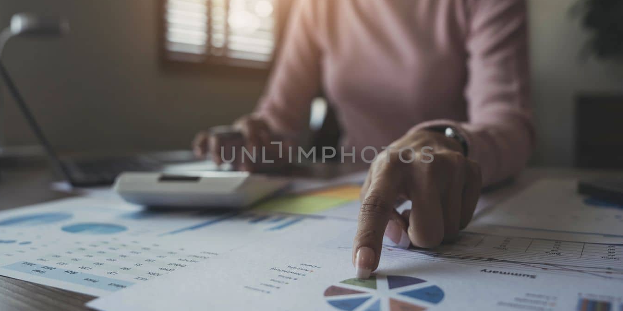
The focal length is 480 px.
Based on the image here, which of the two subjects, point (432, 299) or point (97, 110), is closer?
point (432, 299)

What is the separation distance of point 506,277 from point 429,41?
857 millimetres

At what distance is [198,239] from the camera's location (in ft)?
1.33

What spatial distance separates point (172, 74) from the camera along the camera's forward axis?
2.05m

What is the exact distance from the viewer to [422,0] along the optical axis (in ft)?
3.58

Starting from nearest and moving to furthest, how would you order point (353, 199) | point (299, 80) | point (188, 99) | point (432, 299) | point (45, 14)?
point (432, 299)
point (353, 199)
point (299, 80)
point (45, 14)
point (188, 99)

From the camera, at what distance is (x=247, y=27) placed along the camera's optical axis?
2.28m

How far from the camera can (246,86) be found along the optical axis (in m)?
2.31

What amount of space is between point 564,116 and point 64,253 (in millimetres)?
2827

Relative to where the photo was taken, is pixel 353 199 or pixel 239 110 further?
pixel 239 110

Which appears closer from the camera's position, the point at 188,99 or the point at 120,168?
the point at 120,168

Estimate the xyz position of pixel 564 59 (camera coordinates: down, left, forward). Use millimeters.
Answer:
(-534, -1407, 2656)

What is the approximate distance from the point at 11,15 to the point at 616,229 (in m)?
1.77

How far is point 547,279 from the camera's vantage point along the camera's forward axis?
28cm

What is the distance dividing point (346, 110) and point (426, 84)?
0.26 m

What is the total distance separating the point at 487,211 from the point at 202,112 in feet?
5.94

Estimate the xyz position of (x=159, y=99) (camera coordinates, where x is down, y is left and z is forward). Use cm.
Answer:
(-23, 63, 202)

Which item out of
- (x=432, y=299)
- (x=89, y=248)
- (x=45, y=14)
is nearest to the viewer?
(x=432, y=299)

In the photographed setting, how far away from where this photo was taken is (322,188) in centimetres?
69

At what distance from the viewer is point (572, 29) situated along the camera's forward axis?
8.59 feet

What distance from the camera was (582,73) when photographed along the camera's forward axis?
2611 mm

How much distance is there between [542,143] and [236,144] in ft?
7.80

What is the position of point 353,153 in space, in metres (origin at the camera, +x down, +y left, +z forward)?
(-0.01, -0.10, 1.17)
